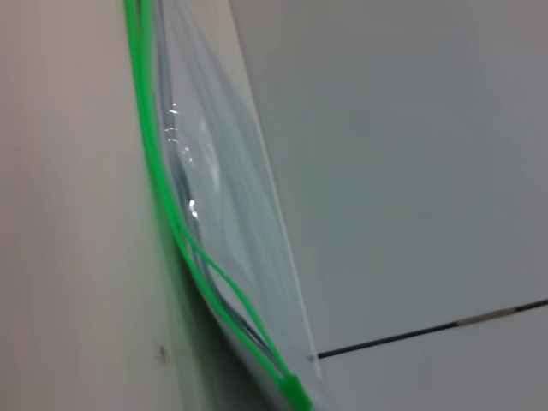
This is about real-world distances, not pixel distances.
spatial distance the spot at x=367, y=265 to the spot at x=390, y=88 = 17 cm.
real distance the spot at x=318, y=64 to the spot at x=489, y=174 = 18 cm.
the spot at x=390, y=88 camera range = 48 cm.
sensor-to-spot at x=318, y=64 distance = 50 cm.
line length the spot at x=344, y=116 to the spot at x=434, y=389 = 24 cm.
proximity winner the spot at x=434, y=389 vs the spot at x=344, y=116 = The spot at x=434, y=389.
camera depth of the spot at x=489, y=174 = 44 cm.
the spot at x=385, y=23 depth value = 50 cm.
